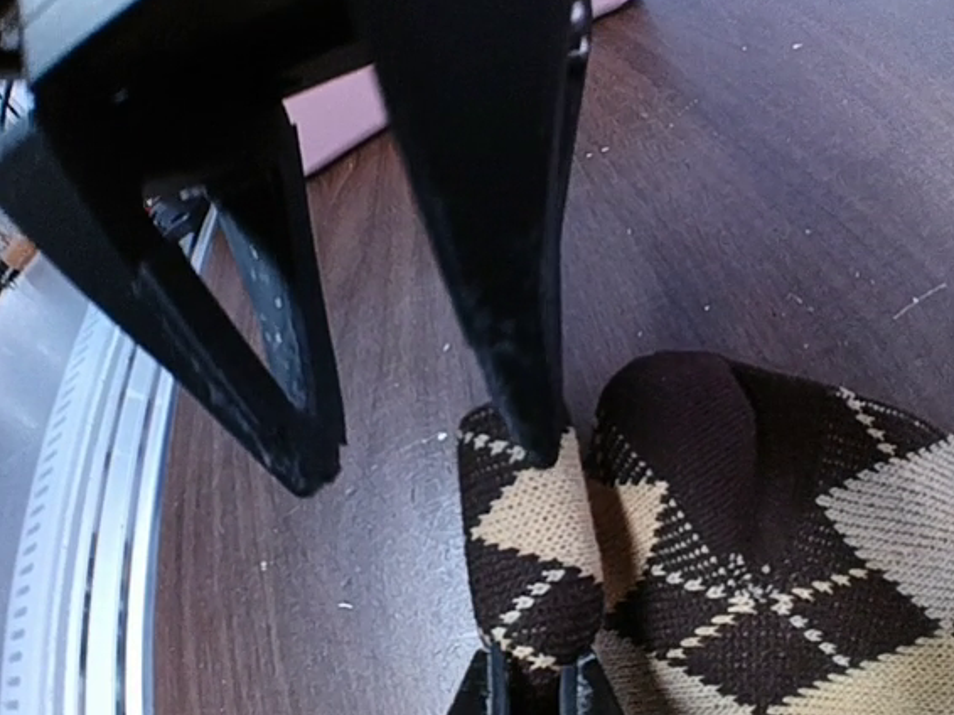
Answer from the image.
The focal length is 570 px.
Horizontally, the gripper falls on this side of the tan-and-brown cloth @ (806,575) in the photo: left
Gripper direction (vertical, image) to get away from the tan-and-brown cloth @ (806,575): down.
